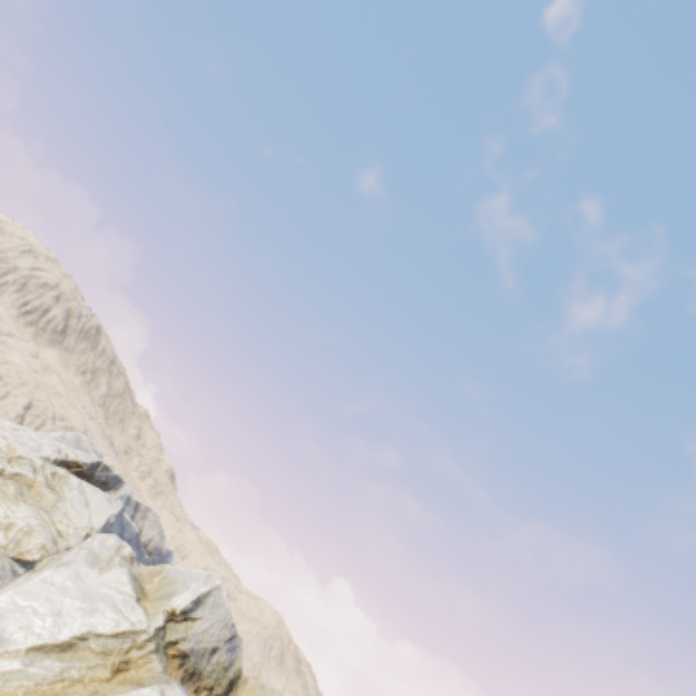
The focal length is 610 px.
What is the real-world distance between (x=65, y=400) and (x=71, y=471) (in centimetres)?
4524

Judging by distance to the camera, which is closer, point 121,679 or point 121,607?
point 121,679

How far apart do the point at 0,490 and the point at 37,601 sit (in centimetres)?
863

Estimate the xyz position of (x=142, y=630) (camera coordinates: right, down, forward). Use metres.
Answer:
(-7.43, 10.23, 20.92)

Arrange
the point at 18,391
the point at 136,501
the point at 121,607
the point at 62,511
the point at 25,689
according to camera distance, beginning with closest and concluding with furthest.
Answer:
the point at 25,689, the point at 121,607, the point at 62,511, the point at 136,501, the point at 18,391

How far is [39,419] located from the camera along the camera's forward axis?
6254cm

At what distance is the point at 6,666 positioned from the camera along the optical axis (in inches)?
709

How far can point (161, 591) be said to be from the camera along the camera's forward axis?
23637 mm

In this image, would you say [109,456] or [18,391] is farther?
[109,456]

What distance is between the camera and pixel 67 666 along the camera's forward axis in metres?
19.1

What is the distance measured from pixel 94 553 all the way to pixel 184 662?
592 cm

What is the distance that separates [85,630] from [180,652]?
3.80 metres

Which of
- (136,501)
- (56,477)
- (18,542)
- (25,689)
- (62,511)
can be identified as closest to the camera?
(25,689)

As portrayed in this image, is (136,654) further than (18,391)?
No

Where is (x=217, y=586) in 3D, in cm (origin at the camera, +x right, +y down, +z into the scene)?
(-541, 986, 2399)

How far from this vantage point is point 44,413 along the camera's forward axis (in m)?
64.2

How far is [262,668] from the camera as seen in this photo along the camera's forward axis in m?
66.2

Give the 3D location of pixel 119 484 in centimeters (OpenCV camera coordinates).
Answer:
(-1414, 871, 3744)

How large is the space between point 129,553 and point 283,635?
186 ft

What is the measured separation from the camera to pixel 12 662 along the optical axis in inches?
717

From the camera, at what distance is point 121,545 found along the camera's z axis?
86.8ft

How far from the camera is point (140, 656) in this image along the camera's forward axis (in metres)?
20.6

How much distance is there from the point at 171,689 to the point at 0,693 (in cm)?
500
